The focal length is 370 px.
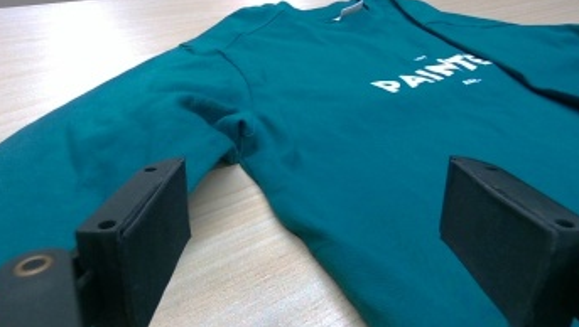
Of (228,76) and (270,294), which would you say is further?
(228,76)

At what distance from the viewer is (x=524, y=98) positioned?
26.1 cm

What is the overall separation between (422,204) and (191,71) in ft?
0.56

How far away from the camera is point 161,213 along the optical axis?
8.0cm

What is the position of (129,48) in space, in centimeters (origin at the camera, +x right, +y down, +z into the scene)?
(-13.7, -9.9, 30.7)

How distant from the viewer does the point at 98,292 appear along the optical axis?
0.216ft

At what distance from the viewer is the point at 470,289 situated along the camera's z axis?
0.14 m

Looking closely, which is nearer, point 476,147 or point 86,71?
point 476,147

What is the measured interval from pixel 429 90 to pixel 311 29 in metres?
0.13

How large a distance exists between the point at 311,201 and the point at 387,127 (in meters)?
0.08

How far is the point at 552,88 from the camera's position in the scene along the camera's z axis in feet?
0.88

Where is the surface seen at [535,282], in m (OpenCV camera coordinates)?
(0.042, 0.020, 0.063)

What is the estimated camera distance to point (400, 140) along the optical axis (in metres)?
0.21

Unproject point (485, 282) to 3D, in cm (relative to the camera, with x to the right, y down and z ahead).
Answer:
(4.2, 2.5, 7.9)

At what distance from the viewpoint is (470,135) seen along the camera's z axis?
0.22m

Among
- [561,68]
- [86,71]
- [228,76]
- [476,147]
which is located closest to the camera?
[476,147]

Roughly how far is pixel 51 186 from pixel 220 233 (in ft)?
0.27

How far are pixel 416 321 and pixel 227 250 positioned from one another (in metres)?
0.07

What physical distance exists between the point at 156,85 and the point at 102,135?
0.05 meters

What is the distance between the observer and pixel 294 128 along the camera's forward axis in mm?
215

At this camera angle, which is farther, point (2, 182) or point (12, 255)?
point (2, 182)

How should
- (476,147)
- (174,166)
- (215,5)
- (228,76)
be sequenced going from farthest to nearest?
1. (215,5)
2. (228,76)
3. (476,147)
4. (174,166)

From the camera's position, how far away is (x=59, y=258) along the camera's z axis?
0.06 metres
